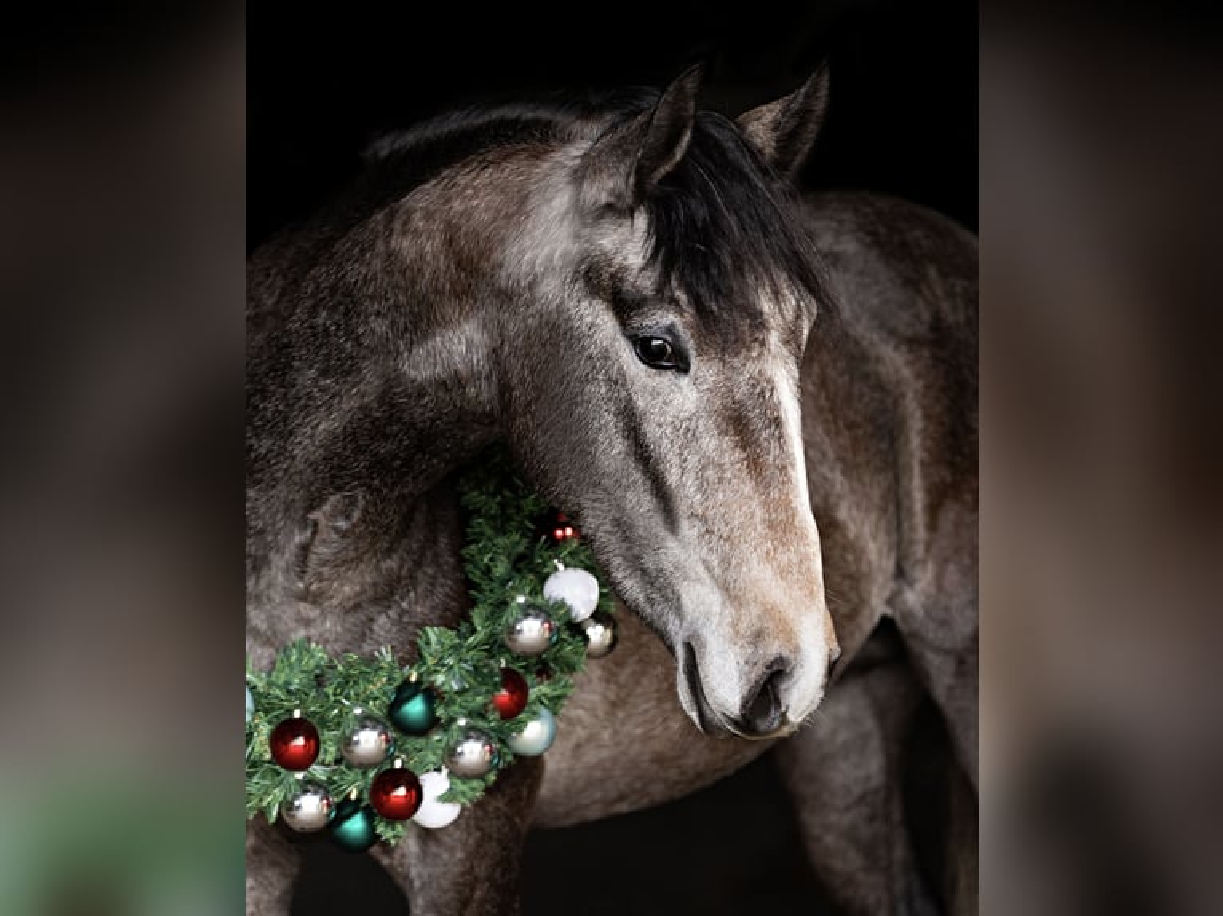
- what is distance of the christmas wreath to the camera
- 2.22 m.
